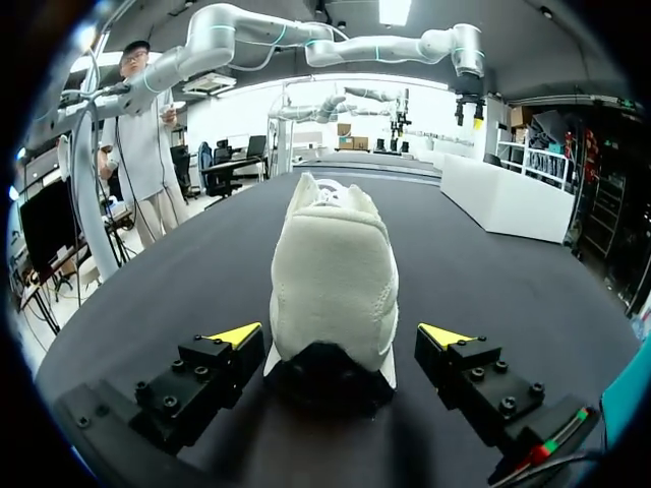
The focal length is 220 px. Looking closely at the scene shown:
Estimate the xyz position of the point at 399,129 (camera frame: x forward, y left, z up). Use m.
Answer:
(1.527, -0.485, 1.004)

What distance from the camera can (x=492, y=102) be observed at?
298.0 centimetres

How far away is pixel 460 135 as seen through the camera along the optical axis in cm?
352.2

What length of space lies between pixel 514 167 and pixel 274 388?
16.501 ft

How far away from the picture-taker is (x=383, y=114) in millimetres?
1983

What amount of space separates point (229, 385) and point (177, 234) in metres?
0.404

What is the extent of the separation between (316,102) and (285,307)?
1989mm

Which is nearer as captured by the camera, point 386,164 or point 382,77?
point 386,164

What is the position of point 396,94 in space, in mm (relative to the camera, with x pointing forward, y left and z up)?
(1252, -416, 1175)

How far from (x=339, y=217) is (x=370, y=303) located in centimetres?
3.4

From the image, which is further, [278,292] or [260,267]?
[260,267]

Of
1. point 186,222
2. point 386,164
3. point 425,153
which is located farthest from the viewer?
point 425,153

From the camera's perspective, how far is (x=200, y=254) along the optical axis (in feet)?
0.905

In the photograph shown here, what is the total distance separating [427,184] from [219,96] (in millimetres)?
5878

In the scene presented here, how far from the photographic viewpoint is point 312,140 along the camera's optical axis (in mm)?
4252

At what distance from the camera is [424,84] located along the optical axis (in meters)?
3.338

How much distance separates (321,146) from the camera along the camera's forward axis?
4.208 meters

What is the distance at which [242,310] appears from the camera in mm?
188

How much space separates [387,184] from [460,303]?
1.988 ft

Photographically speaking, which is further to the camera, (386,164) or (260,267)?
(386,164)

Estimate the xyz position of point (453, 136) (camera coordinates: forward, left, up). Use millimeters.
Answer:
(3217, -2121, 2146)

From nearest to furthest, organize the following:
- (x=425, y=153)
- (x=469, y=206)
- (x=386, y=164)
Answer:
1. (x=469, y=206)
2. (x=386, y=164)
3. (x=425, y=153)

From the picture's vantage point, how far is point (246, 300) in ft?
0.658
